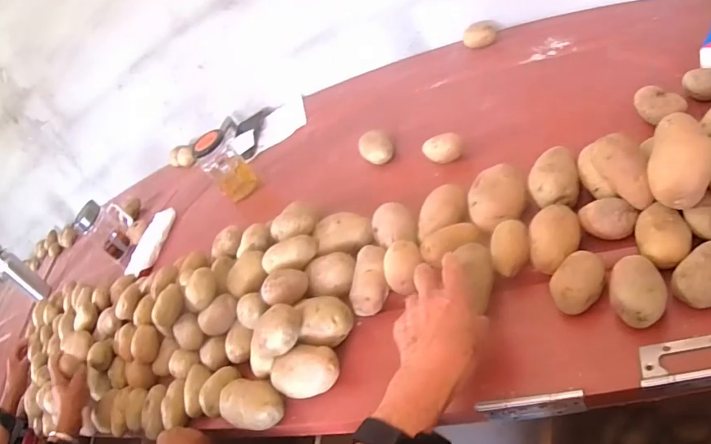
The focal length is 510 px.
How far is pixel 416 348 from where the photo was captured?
39.6 cm

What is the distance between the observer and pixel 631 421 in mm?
699

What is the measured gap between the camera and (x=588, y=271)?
1.401 ft

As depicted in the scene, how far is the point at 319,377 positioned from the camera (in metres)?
0.527

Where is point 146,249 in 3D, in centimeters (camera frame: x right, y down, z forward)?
(-45.1, 3.9, 101.0)

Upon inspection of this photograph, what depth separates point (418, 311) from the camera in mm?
426

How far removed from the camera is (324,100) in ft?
3.486

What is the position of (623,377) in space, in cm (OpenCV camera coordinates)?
(22.9, 13.4, 37.8)

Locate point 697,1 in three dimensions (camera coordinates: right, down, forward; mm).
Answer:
(577, -446, 714)

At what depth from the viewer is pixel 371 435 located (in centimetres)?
34.1

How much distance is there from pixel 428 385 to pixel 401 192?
0.377 metres

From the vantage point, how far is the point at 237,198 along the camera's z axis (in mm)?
926

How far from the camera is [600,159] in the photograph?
1.539 feet
